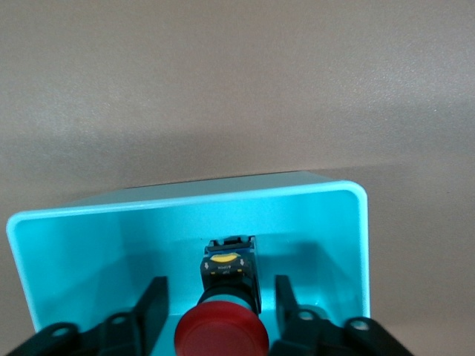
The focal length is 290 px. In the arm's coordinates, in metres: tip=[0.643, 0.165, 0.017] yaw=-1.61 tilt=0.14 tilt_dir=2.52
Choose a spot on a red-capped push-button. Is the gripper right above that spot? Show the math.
Red-capped push-button: pixel (222, 335)
Going straight down, the gripper lands at: (227, 267)
Offset right in the picture ≈ 0.008 m
Offset up in the picture ≈ 0.016 m (as if seen from straight overhead; perspective puts the point's pixel below the landing spot)
Picture right, in the arm's axes = (cos(yaw), sin(yaw)) = (cos(-1.61), sin(-1.61)) = (-0.039, -0.999)
Picture up, in the arm's axes = (-sin(yaw), cos(yaw)) = (0.999, -0.039)
Move = offset right × picture right + offset up × picture up = 0.008 × (-0.039, -0.999) + 0.016 × (0.999, -0.039) = (0.016, -0.009) m
Goal = tip + move = (0.643, 0.165) + (0.016, -0.009) = (0.659, 0.156) m
Distance to move = √(0.016² + (-0.009)²) = 0.018 m
Lined up (within 0.02 m)? 0.018 < 0.02, so yes
